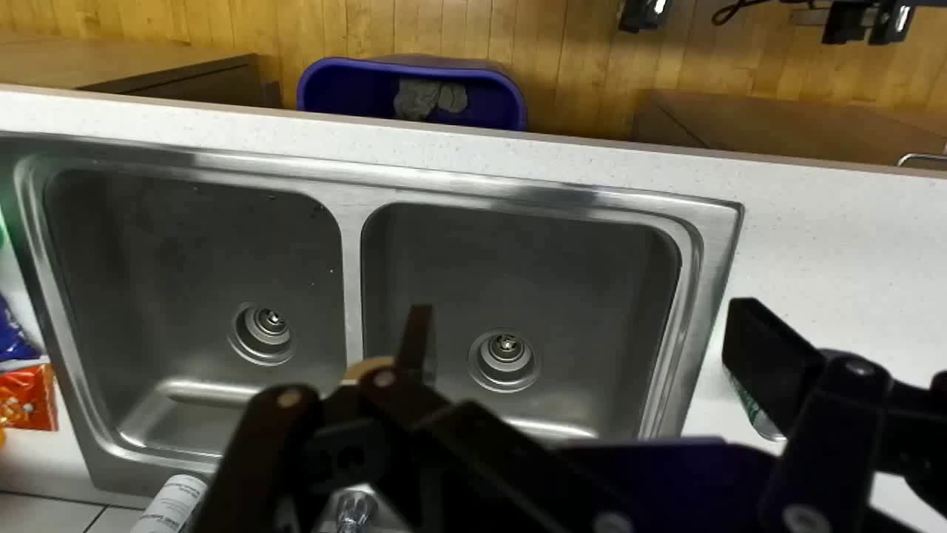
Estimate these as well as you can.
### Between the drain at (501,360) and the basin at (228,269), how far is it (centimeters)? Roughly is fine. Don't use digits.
forty-one centimetres

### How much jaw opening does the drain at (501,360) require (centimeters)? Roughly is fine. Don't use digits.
ten centimetres

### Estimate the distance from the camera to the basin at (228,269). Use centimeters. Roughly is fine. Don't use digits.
seventy-seven centimetres

